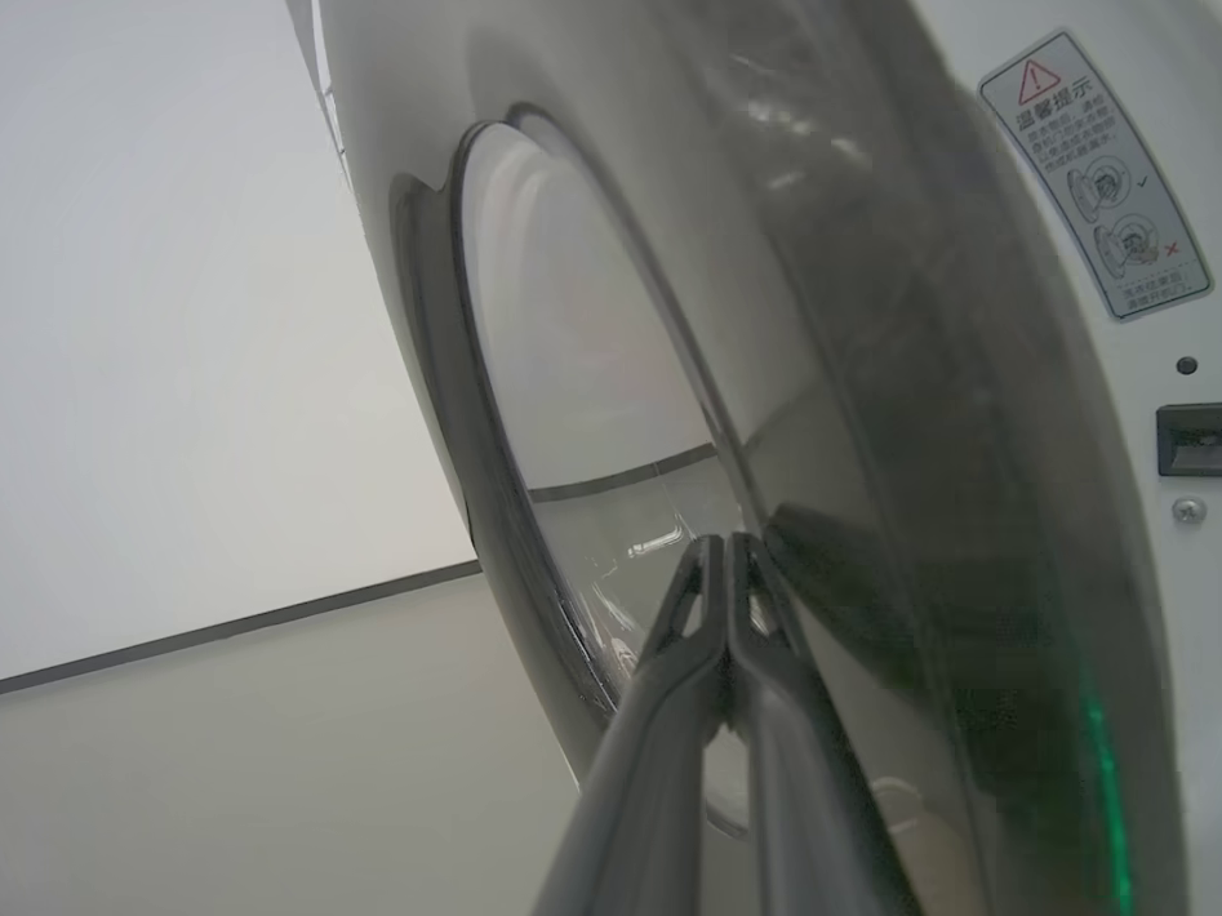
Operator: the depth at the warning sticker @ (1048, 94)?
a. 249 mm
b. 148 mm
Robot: b. 148 mm
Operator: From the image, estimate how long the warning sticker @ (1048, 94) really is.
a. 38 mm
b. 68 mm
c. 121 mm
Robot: b. 68 mm
